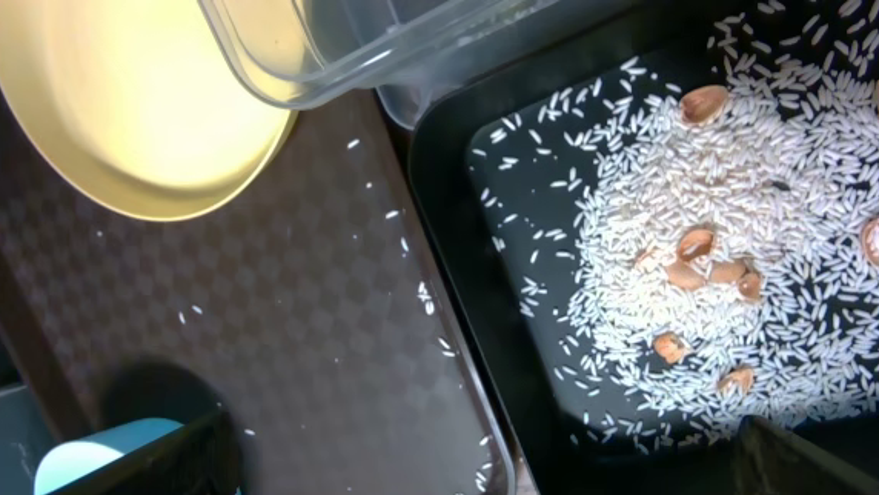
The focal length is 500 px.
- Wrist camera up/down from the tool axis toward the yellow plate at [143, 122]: up
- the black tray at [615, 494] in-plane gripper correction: right 6.0 cm, then down 11.0 cm
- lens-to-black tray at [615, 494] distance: 22.1 cm
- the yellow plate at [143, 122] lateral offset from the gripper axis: left 17.5 cm
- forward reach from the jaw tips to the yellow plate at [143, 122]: 19.2 cm
